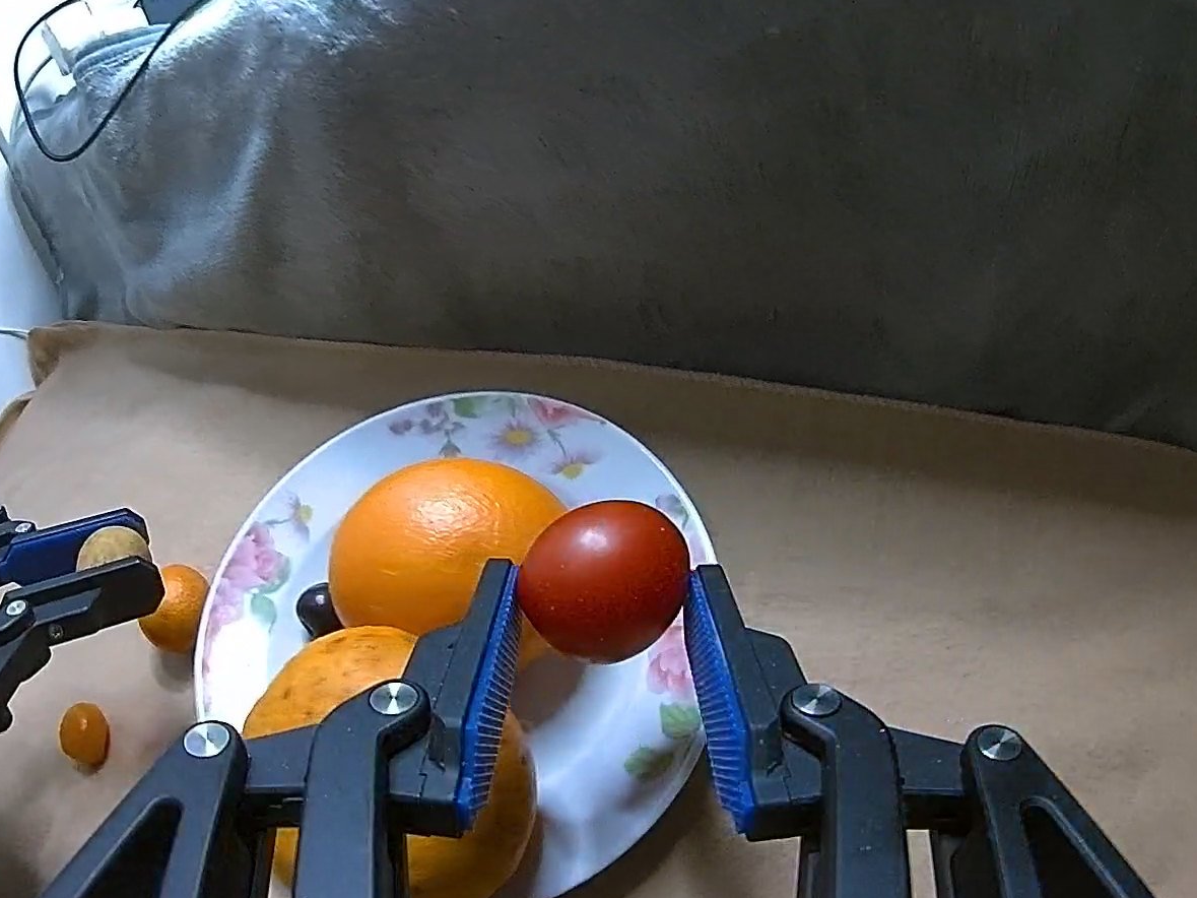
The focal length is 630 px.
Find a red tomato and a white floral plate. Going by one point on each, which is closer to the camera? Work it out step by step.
Red tomato: pixel (605, 571), depth ≈ 10.6 cm
White floral plate: pixel (617, 736), depth ≈ 15.5 cm
Compare the depths: 10.6 < 15.5
Answer: red tomato
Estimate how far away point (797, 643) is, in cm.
17.5
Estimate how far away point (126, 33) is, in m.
0.212
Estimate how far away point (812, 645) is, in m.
0.173
